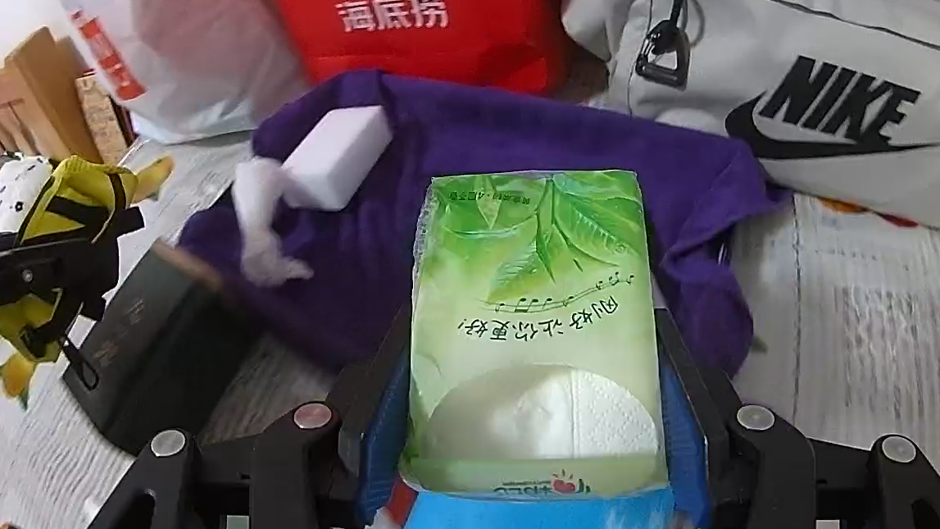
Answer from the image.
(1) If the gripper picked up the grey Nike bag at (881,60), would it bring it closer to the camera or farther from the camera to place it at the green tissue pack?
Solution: closer
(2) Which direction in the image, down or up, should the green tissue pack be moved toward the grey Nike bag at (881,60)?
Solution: up
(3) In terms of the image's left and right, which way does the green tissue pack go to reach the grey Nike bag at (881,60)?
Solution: right
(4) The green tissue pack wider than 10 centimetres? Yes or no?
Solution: No
